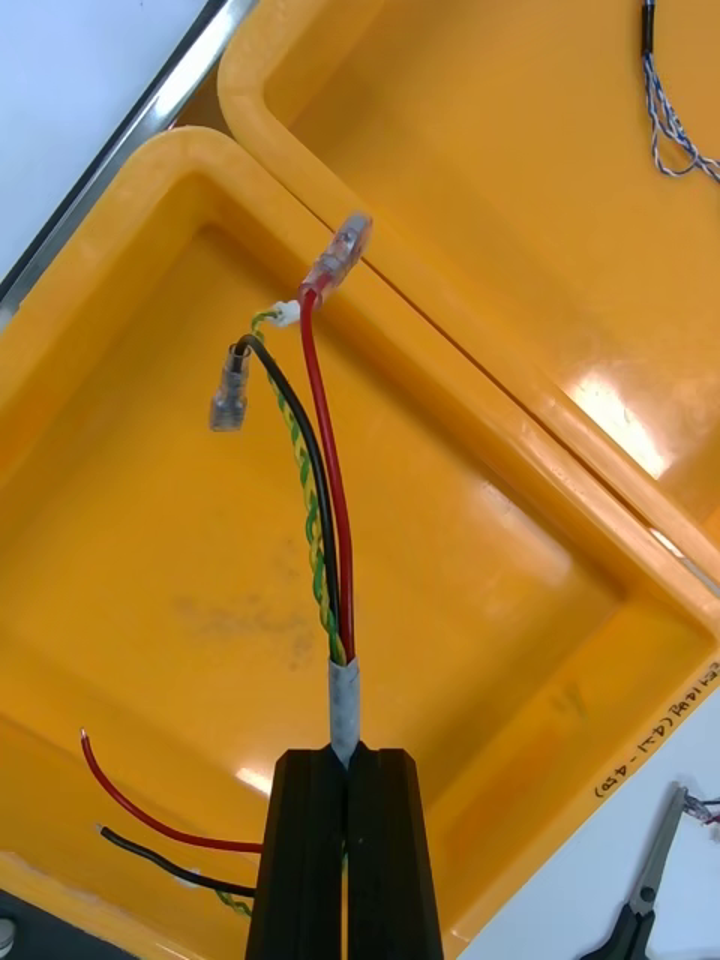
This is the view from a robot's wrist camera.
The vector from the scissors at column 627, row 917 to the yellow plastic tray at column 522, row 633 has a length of 233 mm.
